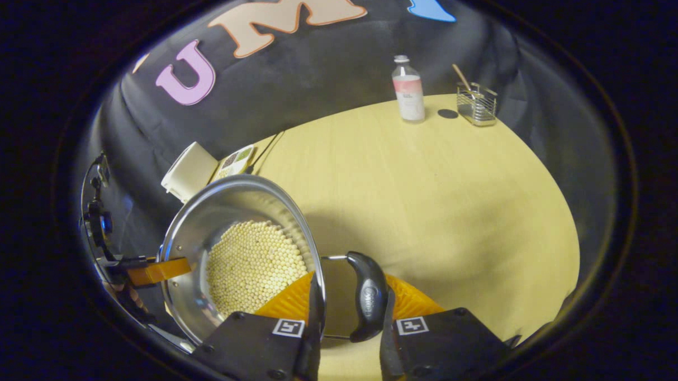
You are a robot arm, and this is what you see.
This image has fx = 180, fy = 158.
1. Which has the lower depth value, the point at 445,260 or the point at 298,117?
point at 445,260
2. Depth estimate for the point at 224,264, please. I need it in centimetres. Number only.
20.4
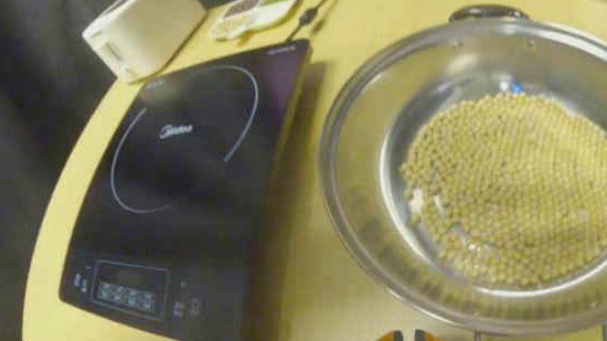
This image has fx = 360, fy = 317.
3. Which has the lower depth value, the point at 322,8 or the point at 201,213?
point at 201,213
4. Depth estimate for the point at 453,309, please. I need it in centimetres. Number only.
15.9
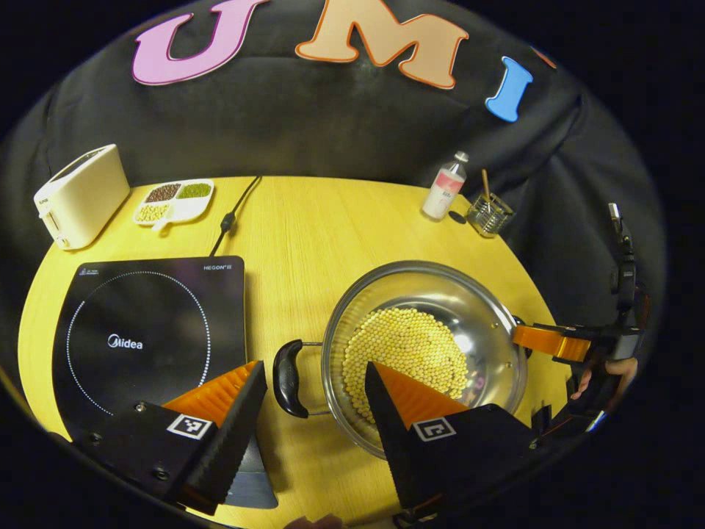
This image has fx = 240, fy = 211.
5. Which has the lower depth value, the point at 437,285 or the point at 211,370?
point at 211,370
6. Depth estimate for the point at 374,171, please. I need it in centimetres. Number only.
53.9
